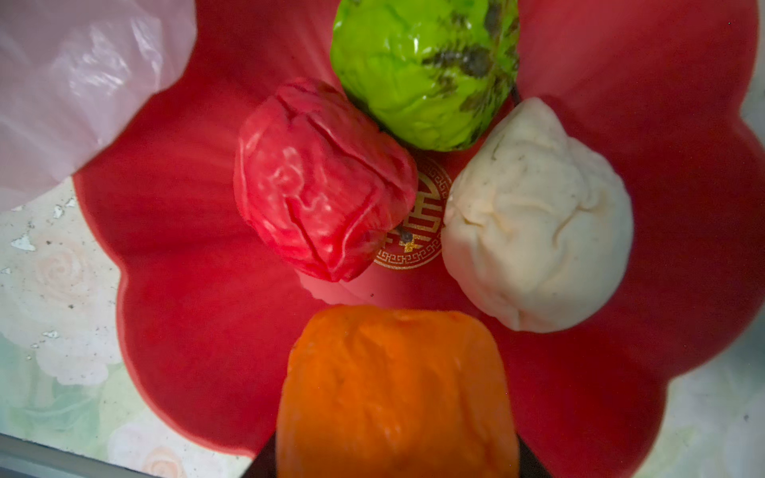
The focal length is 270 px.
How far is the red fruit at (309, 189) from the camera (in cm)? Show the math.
Real size ≈ 5.6 cm
Edge pixels: (264, 242), (369, 120)
Apparent size = sqrt((369 - 264)^2 + (242 - 120)^2) = 161 px
Distance = focal length * real size / apparent size = 270 * 5.6 / 161 = 9.4 cm
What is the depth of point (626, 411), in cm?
10.5
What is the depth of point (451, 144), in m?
0.103
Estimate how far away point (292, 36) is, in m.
0.126
